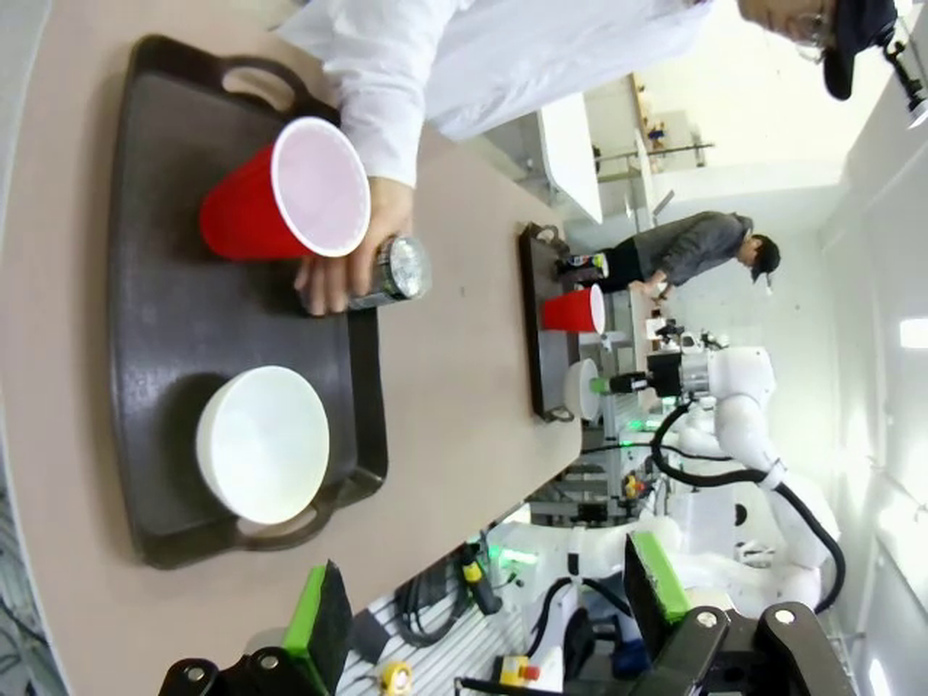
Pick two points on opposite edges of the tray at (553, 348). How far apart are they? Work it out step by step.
Real size ≈ 41.8 cm
Edge pixels: (542, 227), (559, 419)
Size in the image = sqrt((559 - 542)^2 + (419 - 227)^2) = 193 px
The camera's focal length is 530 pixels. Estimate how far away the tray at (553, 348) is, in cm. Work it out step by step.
Distance = focal length * real size / size in the image = 530 * 41.8 / 193 = 114.8 cm
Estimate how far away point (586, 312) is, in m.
1.07
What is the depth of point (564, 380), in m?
1.15
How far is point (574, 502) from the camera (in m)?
2.88
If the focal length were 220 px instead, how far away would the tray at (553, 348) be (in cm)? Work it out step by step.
Distance = focal length * real size / size in the image = 220 * 41.8 / 193 = 47.6 cm
